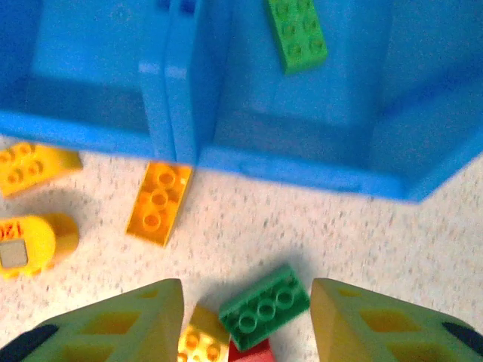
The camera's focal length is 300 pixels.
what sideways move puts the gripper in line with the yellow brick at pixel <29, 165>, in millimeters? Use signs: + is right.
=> -159
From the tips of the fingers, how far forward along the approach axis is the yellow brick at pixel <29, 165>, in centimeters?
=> 13.0
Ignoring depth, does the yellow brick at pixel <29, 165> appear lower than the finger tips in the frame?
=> no
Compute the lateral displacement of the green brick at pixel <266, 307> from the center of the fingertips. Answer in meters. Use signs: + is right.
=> 0.016
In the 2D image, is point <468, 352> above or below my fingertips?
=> below
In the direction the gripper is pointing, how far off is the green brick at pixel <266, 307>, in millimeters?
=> 88
